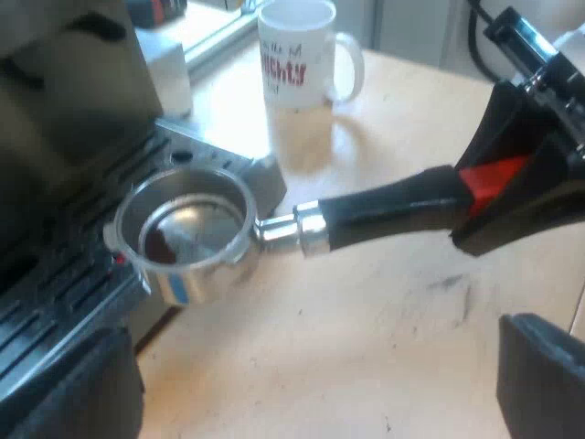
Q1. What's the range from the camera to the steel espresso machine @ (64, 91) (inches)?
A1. 16.1 in

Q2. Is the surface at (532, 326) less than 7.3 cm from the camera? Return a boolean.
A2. False

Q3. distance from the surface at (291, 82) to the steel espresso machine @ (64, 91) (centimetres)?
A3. 24.5 cm

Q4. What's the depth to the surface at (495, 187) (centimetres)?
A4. 25.9 cm

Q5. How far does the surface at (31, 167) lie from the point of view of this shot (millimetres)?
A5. 406 mm

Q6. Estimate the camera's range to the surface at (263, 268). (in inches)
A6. 17.6 in

